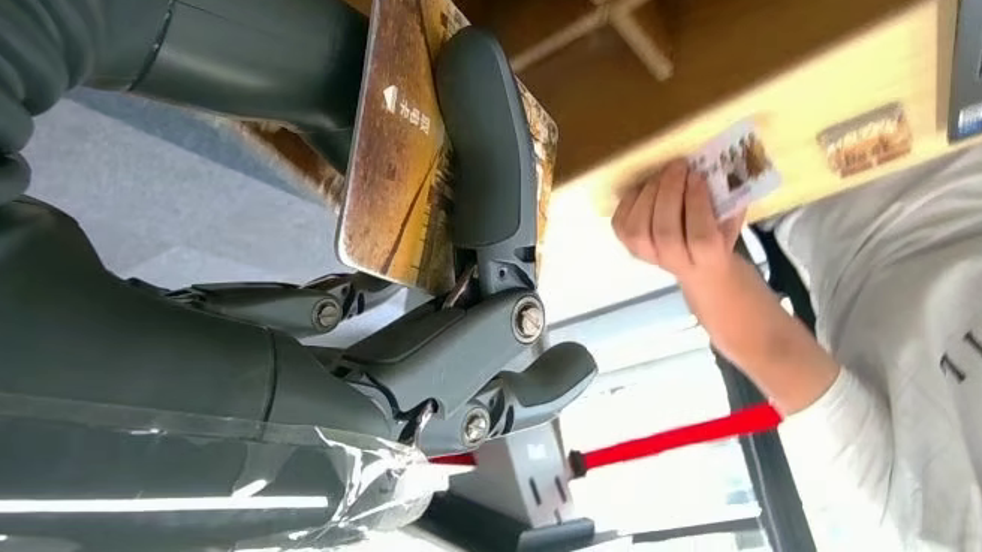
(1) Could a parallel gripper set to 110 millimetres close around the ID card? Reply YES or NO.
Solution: YES
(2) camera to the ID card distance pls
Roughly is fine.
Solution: 452 millimetres
